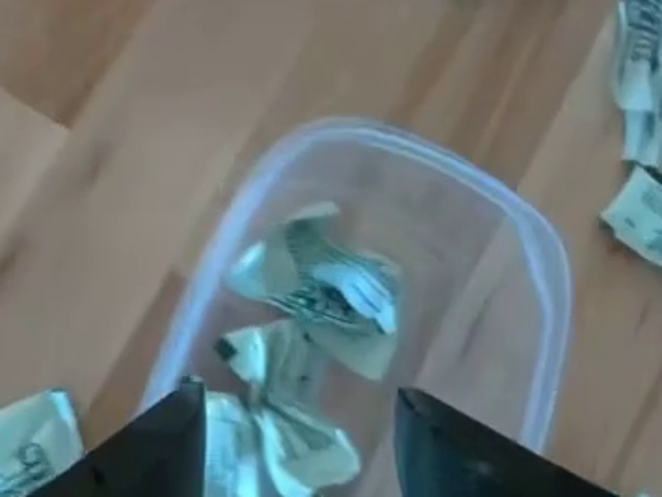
<question>What's the remaining forward stroke to the pale green sachet at pixel (15, 447)? Answer in a sentence.</question>
<answer>I'd say 0.046 m.</answer>
<question>How far does the hand have to reach forward to get level with the thin packet at pixel (655, 224)? Tell me briefly.</question>
<answer>Estimated 0.118 m.</answer>
<question>How much should the claw move across and up or down to aim at the thin packet at pixel (655, 224)? Reply in plain English.</question>
<answer>0.134 m right and 0.012 m up in the gripper's own frame.</answer>
<question>Give the two-axis move, ignoring depth, that centers the gripper on the pale green sachet at pixel (15, 447). Answer in a sentence.</question>
<answer>It needs 0.076 m left and 0.036 m down.</answer>
